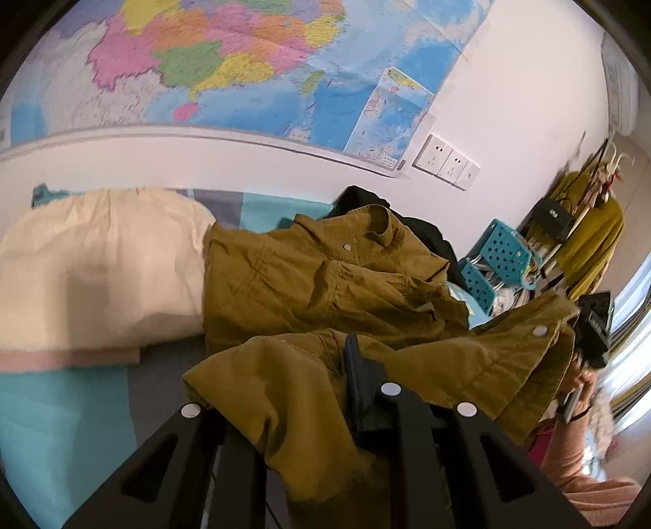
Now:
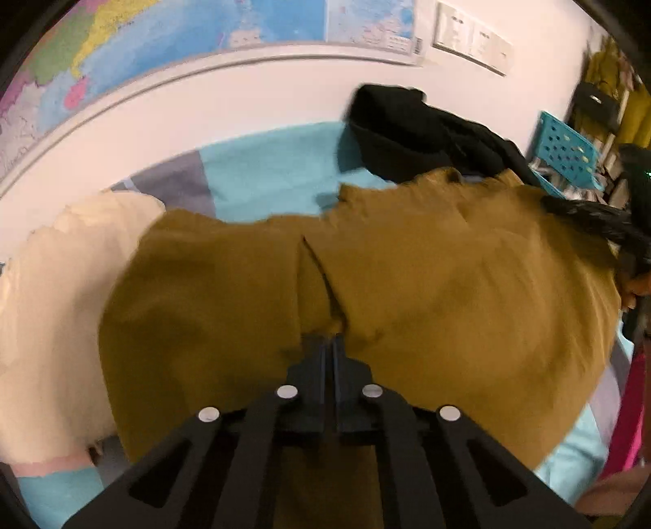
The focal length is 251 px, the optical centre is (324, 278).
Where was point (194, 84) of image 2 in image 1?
[258, 151]
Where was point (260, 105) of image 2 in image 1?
[288, 180]
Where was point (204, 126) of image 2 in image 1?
[251, 179]
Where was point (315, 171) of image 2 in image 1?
hidden
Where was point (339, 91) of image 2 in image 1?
[338, 186]
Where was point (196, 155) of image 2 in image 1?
[240, 196]
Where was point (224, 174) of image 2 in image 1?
[251, 215]
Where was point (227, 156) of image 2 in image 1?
[257, 204]
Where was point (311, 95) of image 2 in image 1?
[320, 183]
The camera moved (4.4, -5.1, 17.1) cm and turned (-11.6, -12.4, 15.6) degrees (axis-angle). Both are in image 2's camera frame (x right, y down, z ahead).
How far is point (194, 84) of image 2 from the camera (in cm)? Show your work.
In image 1: (258, 151)
Lens distortion: too large to triangulate
Estimated depth ≈ 19.0 cm
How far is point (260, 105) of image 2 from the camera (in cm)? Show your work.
In image 1: (288, 180)
Lens distortion: too large to triangulate
Estimated depth ≈ 25.1 cm
